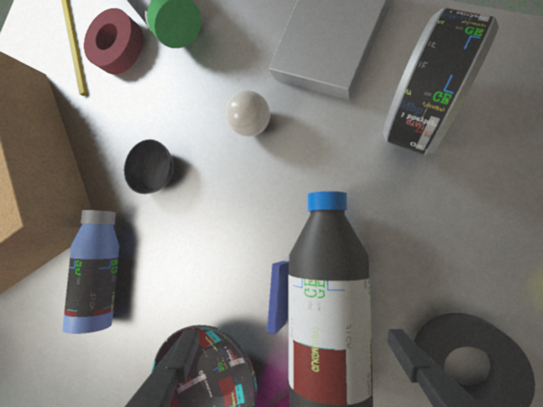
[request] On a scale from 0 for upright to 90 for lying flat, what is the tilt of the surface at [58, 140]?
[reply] About 0°
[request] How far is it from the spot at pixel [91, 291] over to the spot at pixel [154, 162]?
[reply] About 5.5 inches
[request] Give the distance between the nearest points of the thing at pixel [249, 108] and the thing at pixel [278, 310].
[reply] About 4.4 inches
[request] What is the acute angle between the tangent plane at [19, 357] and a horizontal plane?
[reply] About 0°
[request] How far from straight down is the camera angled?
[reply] About 20°
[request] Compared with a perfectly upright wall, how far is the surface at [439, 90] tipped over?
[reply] About 63°
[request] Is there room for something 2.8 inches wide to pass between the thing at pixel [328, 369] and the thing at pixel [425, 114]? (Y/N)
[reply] N
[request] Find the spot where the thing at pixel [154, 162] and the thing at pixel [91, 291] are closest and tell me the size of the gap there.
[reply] About 1.2 inches
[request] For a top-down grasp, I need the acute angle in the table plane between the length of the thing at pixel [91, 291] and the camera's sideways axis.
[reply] About 88°
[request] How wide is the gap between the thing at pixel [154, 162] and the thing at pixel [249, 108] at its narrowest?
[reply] About 2.7 inches
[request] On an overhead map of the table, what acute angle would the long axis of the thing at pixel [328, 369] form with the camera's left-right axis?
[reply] About 90°
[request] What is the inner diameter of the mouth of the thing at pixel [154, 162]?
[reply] About 2.1 inches
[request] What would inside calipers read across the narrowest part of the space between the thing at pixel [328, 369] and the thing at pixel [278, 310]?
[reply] About 0.3 inches
